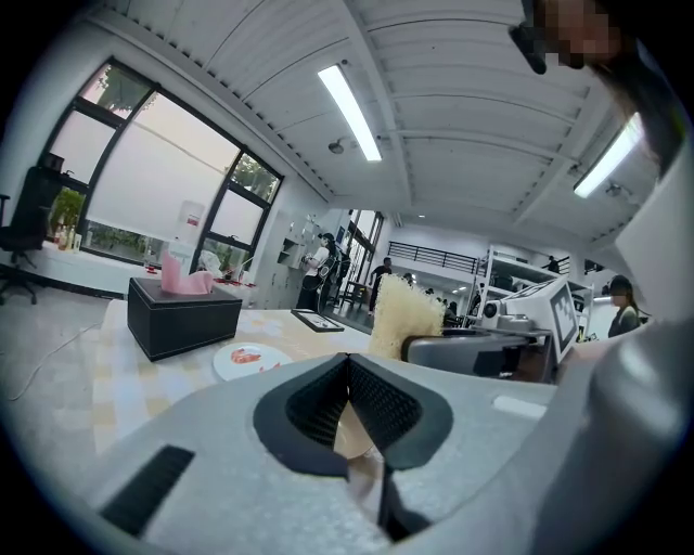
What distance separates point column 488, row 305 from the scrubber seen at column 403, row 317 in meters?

0.12 meters

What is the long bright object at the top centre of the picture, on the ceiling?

A ceiling light

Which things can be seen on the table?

Tissue box, plate, pale yellow sponge-like scrubber, dark flat framed object

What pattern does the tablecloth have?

Yellow and white checks

